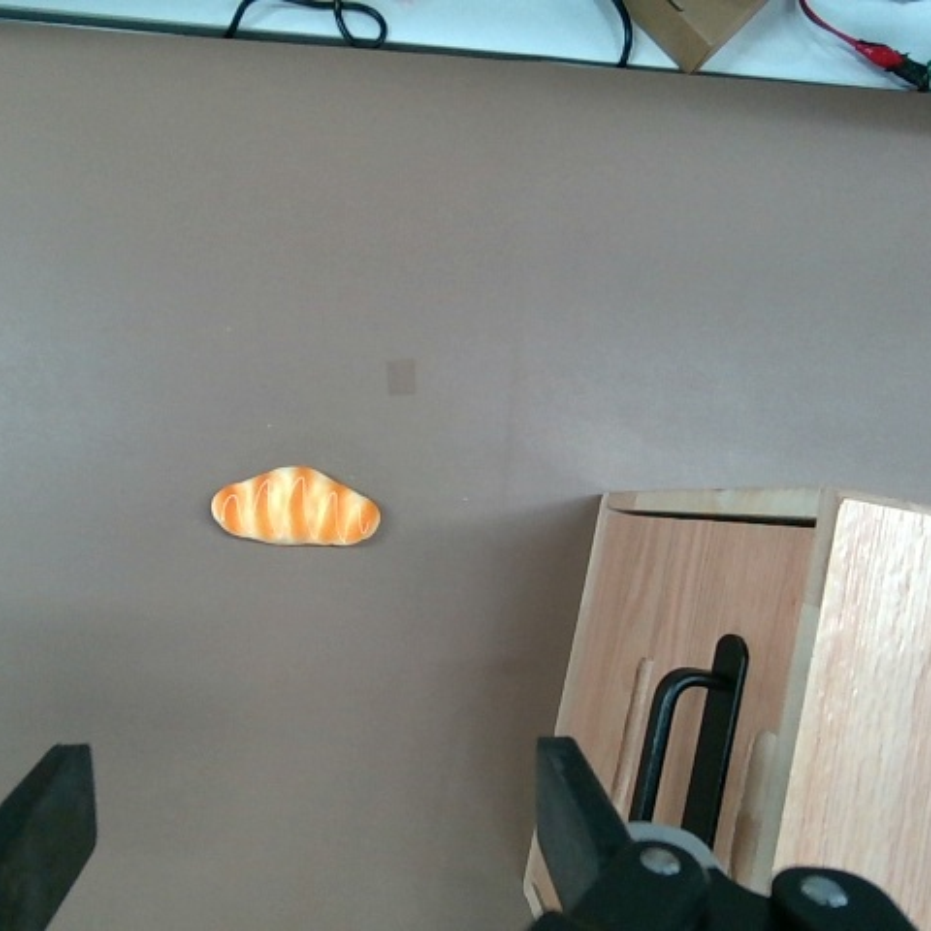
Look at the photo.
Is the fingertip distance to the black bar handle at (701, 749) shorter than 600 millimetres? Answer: Yep
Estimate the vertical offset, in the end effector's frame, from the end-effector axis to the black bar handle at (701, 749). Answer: Down 119 millimetres
